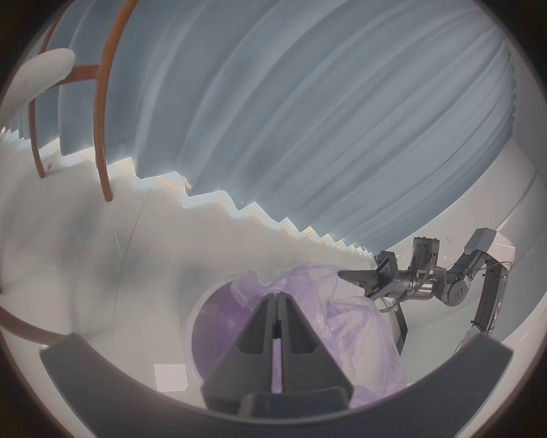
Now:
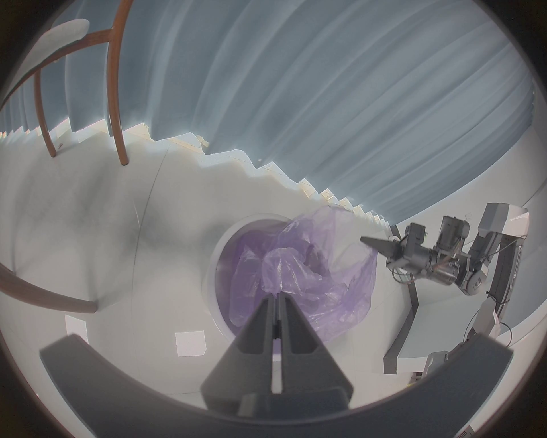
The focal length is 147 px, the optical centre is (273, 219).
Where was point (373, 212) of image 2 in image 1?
[355, 244]
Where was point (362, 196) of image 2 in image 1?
[344, 231]
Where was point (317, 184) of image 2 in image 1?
[298, 223]
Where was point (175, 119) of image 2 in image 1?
[161, 159]
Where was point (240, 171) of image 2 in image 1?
[223, 212]
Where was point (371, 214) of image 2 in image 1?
[353, 246]
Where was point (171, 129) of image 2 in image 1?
[157, 167]
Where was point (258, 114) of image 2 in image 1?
[241, 158]
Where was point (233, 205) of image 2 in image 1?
[214, 247]
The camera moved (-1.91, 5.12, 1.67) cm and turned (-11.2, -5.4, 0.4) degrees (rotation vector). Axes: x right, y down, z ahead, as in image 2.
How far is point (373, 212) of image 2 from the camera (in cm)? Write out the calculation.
Same point in image 1: (355, 244)
Lens distortion: too large to triangulate
Depth ≈ 117.1 cm
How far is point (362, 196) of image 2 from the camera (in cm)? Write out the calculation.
Same point in image 1: (344, 231)
Lens distortion: too large to triangulate
Depth ≈ 91.1 cm
